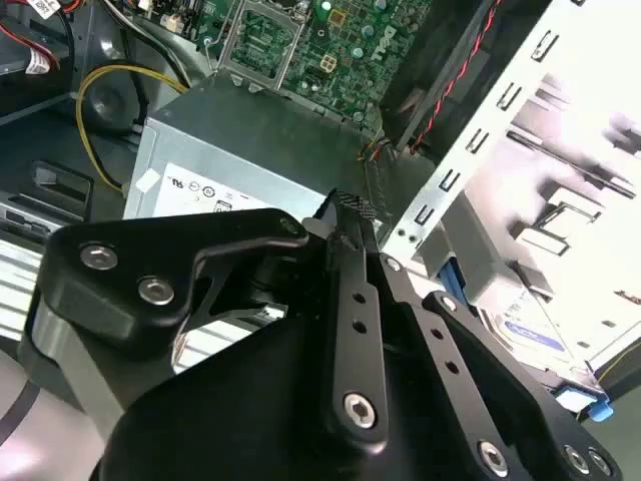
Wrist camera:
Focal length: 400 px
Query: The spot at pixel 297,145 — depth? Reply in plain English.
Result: The distance from the camera to the spot at pixel 297,145 is 25.4 centimetres.
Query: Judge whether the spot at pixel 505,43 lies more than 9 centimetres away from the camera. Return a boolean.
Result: True
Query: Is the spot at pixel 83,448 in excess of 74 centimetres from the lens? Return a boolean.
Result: False
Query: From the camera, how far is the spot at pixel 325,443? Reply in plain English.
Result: From where the picture was taken, the spot at pixel 325,443 is about 6.2 centimetres away.
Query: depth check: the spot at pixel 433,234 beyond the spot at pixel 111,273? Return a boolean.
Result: True
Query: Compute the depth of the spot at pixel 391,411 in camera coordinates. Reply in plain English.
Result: The scene depth at the spot at pixel 391,411 is 7.7 centimetres.
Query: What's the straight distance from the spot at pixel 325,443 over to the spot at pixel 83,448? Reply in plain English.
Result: Taking depth into account, the spot at pixel 325,443 and the spot at pixel 83,448 are 39.6 centimetres apart.
